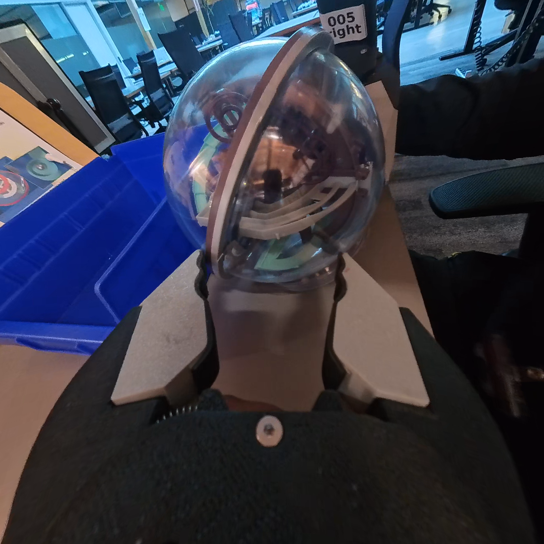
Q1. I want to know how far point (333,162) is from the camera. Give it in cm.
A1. It's roughly 11.3 cm from the lens.

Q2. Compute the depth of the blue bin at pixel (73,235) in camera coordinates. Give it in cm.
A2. 29.9 cm, roughly.

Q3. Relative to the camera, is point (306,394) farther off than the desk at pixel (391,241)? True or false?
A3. False.

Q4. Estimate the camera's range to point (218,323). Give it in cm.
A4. It's 21.7 cm away.

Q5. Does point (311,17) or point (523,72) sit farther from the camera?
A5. Point (311,17).

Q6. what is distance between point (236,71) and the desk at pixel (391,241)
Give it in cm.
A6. The distance is about 19.2 cm.

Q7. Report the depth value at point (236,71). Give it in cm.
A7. It's roughly 11.2 cm from the lens.

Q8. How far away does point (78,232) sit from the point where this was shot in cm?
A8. Roughly 30.4 cm.

